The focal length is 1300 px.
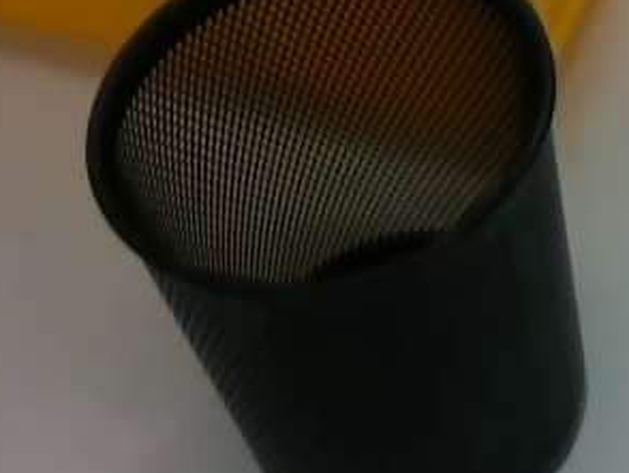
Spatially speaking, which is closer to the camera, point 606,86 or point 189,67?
point 189,67

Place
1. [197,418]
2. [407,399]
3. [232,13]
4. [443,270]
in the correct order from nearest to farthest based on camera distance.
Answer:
[443,270] → [407,399] → [232,13] → [197,418]

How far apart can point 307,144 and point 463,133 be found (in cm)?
3.6

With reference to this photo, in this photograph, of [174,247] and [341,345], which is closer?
[341,345]

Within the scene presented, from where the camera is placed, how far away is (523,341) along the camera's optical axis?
0.796 feet

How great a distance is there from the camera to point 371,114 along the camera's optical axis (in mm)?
287

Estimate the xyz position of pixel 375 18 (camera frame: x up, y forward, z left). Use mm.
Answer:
(44, 263, -12)

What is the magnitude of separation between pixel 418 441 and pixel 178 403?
0.310ft

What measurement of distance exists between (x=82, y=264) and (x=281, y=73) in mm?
109

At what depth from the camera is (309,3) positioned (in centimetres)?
26.1

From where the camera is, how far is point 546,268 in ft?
0.785

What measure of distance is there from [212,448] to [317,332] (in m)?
0.110

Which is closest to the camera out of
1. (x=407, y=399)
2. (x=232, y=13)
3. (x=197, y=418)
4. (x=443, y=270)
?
(x=443, y=270)

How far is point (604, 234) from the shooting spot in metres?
0.323

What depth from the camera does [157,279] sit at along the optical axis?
0.224 metres

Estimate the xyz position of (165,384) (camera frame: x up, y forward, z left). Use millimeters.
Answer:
(-36, 329, 36)

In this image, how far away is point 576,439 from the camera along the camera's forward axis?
29.2 cm

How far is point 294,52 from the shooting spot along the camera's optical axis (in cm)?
27.0

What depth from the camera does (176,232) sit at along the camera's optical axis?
0.882 ft

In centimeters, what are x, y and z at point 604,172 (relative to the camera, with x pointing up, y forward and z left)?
(1.7, 33.4, -7.5)

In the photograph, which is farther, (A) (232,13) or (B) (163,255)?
(A) (232,13)

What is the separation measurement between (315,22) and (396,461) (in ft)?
0.293

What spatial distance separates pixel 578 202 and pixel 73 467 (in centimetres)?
14.0
